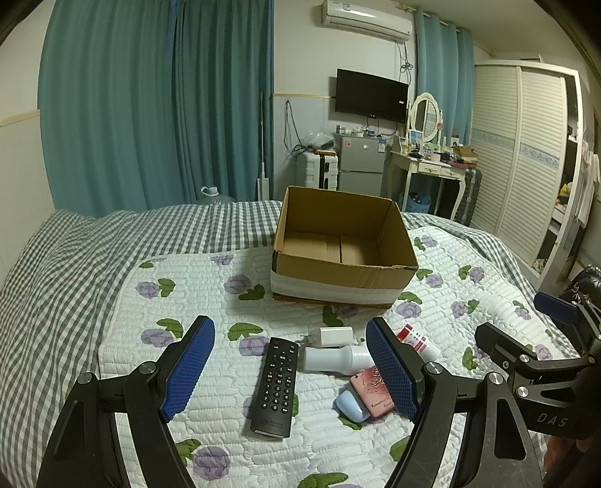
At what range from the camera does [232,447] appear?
0.561 feet

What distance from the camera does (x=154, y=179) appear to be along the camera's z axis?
149.1cm

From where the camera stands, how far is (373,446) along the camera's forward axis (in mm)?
190

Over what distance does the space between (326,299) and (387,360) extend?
27.6 cm

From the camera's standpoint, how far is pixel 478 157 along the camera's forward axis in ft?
6.390

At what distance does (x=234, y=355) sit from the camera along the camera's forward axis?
0.941 feet

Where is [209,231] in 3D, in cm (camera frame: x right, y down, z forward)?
(-20.7, -3.0, 52.0)

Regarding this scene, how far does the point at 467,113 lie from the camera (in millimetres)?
1892

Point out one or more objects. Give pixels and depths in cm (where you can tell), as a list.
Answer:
- checked bedsheet (65, 263)
- pink rose case (374, 391): 23.9 cm
- small fridge (362, 162): 185.2 cm
- white bottle (333, 358): 28.2 cm
- pale blue case (352, 407): 23.1 cm
- black remote (277, 387): 23.4 cm

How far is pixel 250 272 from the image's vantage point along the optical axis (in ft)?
1.389

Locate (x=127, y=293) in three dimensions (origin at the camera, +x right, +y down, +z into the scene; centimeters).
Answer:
(-28.2, 7.7, 31.0)

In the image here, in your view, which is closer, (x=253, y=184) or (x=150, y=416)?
(x=150, y=416)

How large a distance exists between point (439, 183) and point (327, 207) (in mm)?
2416

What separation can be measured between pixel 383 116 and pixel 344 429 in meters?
2.371

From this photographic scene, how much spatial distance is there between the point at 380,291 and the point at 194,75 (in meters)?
2.341

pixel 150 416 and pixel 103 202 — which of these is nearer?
pixel 150 416

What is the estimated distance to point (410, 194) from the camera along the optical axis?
218.7 centimetres

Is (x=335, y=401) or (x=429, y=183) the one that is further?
(x=429, y=183)
